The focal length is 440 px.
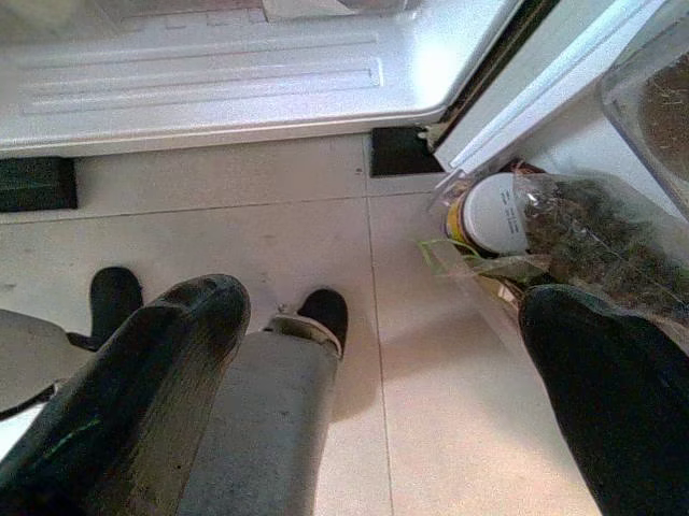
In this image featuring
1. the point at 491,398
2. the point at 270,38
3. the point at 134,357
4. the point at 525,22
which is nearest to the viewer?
the point at 134,357

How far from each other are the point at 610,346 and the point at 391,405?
0.596 meters

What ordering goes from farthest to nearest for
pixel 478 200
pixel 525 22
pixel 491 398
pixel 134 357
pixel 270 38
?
pixel 491 398, pixel 270 38, pixel 478 200, pixel 525 22, pixel 134 357

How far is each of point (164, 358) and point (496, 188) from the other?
394 mm

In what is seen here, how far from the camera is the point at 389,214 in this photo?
2.056ft

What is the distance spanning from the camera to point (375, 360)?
628 mm

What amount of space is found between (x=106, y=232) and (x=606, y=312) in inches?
26.02

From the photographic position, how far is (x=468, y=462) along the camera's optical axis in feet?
2.065

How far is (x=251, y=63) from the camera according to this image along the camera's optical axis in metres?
0.524

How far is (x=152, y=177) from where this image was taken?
0.614m

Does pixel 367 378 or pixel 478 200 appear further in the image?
pixel 367 378

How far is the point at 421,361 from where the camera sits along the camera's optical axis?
0.630 metres

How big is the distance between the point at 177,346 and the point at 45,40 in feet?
2.032

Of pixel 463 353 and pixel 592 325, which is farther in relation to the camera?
pixel 463 353

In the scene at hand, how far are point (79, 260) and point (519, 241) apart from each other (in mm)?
578

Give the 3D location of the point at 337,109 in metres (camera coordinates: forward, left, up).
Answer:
(0.529, 0.009, 0.176)

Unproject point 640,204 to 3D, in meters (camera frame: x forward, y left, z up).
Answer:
(0.326, -0.223, 0.037)

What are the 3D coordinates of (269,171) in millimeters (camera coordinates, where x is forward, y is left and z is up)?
(620, 107, 117)

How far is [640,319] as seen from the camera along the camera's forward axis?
2.91 inches

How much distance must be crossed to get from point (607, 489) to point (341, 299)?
54.7cm

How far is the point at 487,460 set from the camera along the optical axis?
63.0cm

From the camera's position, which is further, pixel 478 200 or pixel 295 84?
pixel 295 84

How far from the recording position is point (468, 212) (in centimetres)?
42.9
